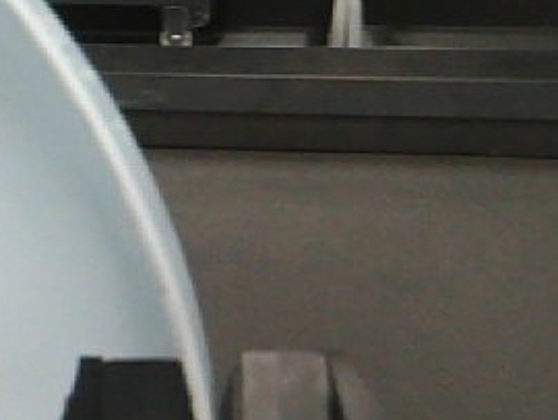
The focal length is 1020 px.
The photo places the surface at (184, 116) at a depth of 1066 mm.
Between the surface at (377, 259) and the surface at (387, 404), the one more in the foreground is the surface at (387, 404).
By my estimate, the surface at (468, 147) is 1061 mm from the camera.
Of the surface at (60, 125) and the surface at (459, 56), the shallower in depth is the surface at (60, 125).
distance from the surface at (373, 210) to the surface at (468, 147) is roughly 180 mm
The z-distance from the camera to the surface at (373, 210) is 931 mm.
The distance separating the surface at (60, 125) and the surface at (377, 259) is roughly 727 mm.
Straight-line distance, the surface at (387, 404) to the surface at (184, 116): 498 mm.
